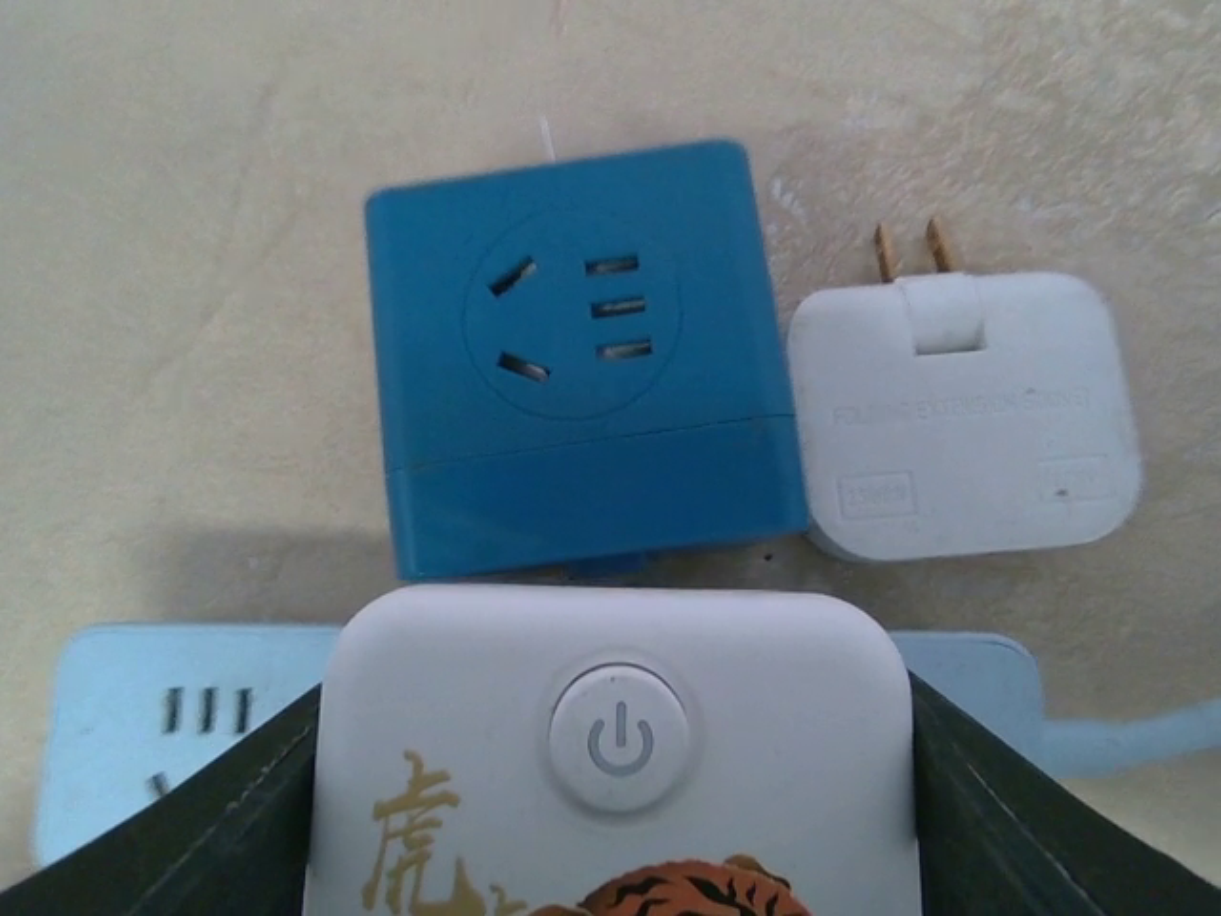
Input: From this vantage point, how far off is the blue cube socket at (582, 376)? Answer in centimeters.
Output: 10.3 centimeters
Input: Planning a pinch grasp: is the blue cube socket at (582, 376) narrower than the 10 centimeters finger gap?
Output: yes
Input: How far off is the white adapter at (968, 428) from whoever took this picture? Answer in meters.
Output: 0.143 meters
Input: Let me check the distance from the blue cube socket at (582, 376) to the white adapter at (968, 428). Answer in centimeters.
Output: 8.3 centimeters
